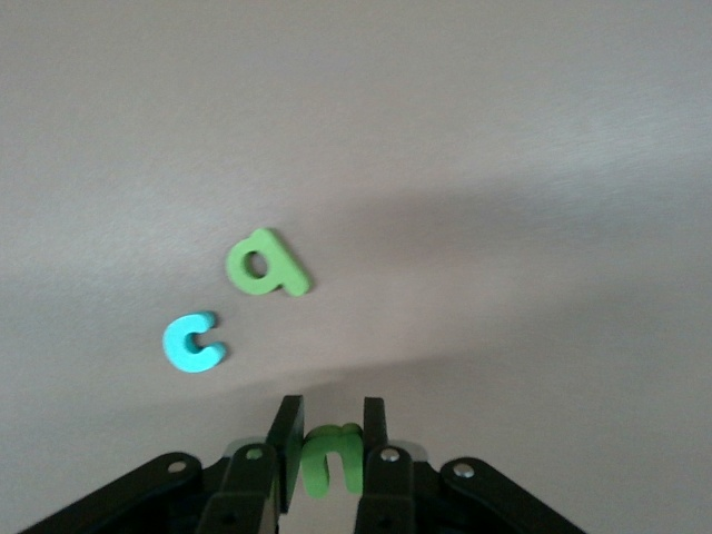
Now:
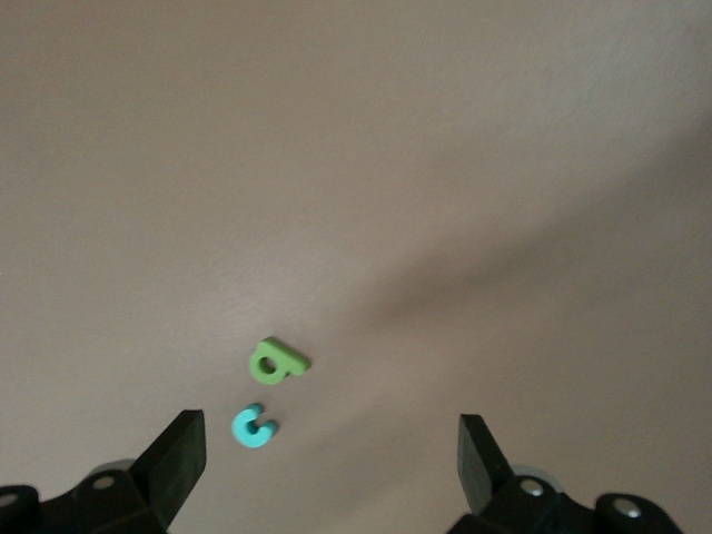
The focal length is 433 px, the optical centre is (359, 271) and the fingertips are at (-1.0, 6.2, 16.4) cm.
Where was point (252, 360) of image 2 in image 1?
[237, 249]
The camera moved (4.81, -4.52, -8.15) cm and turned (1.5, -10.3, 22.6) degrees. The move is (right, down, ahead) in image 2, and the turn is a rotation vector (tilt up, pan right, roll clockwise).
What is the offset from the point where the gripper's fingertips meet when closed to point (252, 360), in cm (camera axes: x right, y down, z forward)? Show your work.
Match in image 1: (237, 249)
Lens distortion: small
Without the rotation = (237, 249) rotated by (-1.5, 10.3, -22.6) degrees = (319, 293)
Parallax in x = 319 − 252 = 67 px
Pixels from centre = 319 − 359 = -40 px
Depth = (focal length × move right − pixels from centre × move ahead) ÷ parallax = (433 × 4.81 − (-40) × (-8.15)) ÷ 67 = (2082.73 − 326) ÷ 67 = 1756.73 ÷ 67 = 26.2 cm
Right of the camera = (x − centre x) × depth ÷ focal length = (252 − 359) × 26.2 ÷ 433 = -6.5 cm
Down from the camera = (y − centre y) × depth ÷ focal length = (360 − 271) × 26.2 ÷ 433 = 5.4 cm
Offset = (right, down, depth) − fingertips = (-6.5, 5.4, 26.2) − (-1.0, 6.2, 16.4) = (-5.5, -0.8, 9.8) cm
Between the fingers? no
